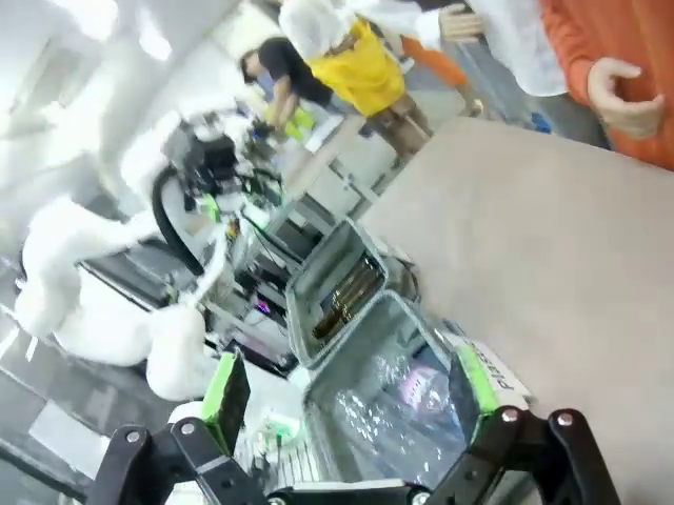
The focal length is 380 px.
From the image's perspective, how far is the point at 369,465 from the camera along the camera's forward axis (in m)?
0.464

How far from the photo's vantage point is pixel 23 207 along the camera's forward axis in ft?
9.444

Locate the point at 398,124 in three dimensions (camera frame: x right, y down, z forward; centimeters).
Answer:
(37.8, -84.7, 226.6)

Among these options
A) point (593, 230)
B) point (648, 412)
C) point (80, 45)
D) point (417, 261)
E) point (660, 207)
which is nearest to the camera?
point (648, 412)

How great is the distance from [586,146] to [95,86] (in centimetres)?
369.5

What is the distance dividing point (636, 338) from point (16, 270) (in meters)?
4.596

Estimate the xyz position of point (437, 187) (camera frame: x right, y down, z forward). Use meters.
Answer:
(0.204, -0.148, 0.756)

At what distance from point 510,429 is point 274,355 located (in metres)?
2.496

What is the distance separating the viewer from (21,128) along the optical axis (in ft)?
6.640

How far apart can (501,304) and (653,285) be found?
0.676 ft

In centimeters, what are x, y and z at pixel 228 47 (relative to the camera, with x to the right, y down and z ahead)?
(-161.7, -312.8, 487.2)

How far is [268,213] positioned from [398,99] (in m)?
1.065

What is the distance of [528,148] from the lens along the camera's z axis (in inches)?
23.40

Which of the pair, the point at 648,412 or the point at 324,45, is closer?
the point at 648,412

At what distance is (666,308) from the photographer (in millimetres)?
283

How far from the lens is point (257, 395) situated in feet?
2.803

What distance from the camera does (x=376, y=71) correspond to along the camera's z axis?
6.906ft

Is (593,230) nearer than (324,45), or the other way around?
(593,230)

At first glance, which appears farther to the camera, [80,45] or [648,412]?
[80,45]

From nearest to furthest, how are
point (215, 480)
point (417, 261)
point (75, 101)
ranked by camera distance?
point (215, 480)
point (417, 261)
point (75, 101)

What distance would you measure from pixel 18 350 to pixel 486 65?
3.995 metres

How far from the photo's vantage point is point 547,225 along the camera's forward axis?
0.478 metres

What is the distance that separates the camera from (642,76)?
0.304 metres
